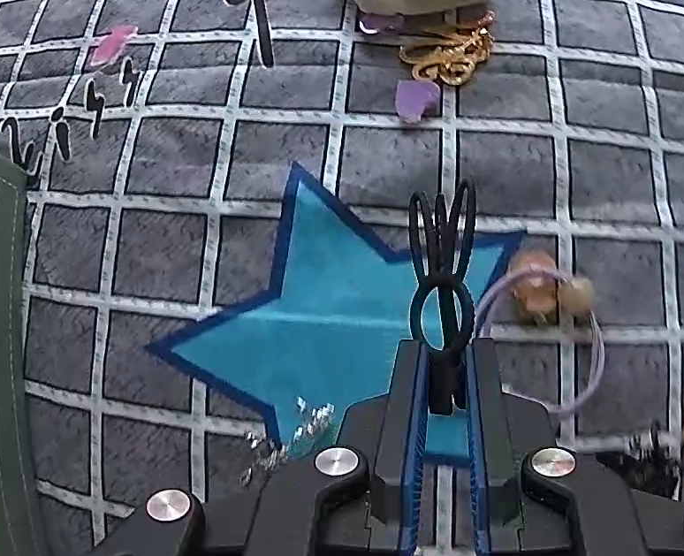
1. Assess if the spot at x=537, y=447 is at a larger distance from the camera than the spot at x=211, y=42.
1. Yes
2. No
2
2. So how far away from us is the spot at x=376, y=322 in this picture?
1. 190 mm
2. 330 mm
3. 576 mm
1
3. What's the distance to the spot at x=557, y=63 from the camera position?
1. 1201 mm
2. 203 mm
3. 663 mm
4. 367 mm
2
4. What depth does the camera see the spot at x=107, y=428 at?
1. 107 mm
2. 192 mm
2
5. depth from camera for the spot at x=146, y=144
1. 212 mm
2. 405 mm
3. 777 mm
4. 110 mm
1
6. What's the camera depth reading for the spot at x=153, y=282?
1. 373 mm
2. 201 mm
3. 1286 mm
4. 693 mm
2
